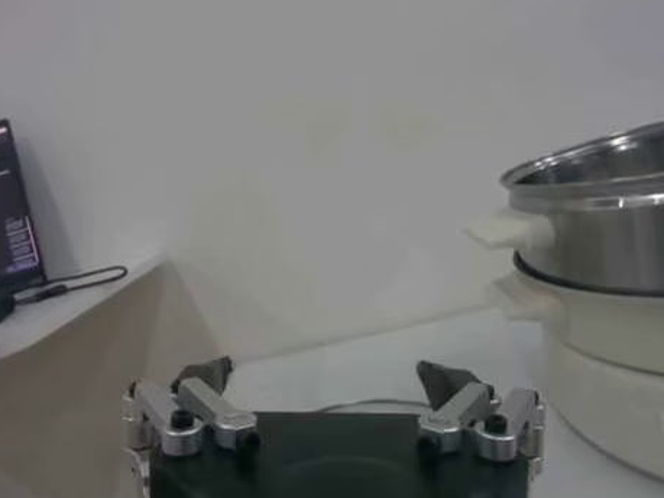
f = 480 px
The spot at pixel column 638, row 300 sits 30 cm from the camera.
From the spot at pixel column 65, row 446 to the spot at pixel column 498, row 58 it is 93 cm.
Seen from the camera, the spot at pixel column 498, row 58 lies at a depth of 65 cm.
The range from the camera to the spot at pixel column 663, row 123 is 47 cm.
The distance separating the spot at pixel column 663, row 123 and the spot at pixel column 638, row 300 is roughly 26 cm.
